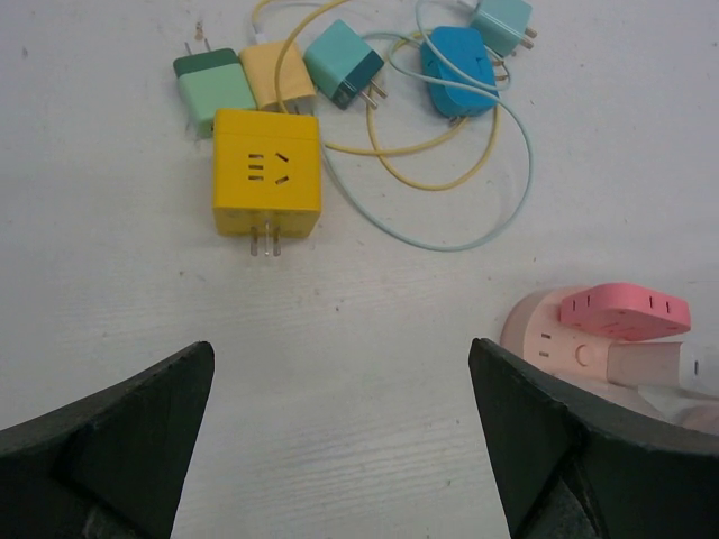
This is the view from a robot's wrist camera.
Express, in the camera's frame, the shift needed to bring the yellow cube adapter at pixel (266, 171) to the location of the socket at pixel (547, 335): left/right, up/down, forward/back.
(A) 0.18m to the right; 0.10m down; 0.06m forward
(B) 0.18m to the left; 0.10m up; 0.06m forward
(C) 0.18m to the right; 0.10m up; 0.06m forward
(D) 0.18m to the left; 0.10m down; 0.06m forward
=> A
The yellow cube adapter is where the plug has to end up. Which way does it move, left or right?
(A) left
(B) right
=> A
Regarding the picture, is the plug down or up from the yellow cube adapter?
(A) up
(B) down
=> B
